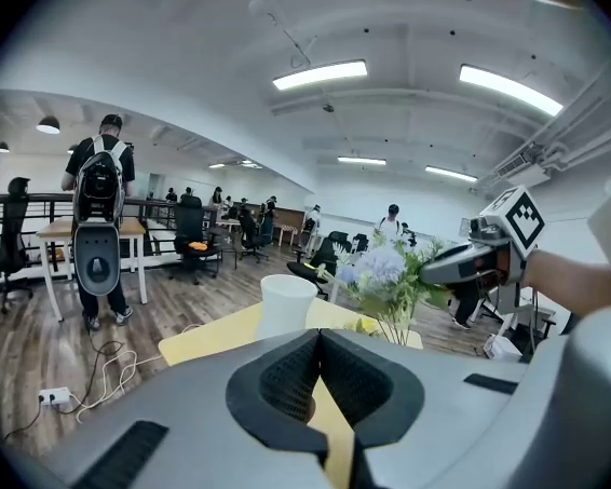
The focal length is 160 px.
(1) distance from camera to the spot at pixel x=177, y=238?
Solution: About 2.04 meters
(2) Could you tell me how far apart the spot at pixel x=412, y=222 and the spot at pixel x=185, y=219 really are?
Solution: About 5.77 meters
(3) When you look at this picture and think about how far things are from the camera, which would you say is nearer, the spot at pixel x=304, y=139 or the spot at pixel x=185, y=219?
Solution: The spot at pixel x=185, y=219
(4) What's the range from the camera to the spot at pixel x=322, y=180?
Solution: About 5.99 meters
